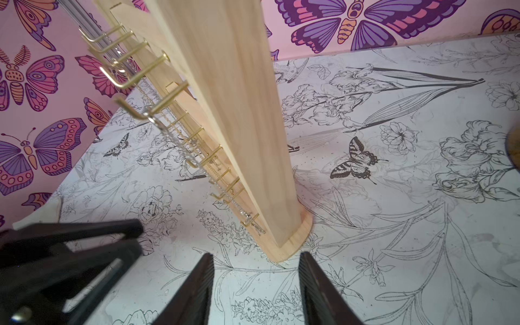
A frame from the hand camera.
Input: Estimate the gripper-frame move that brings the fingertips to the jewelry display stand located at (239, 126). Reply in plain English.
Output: 1.1 centimetres left, 5.4 centimetres up and 4.7 centimetres forward from the fingertips.
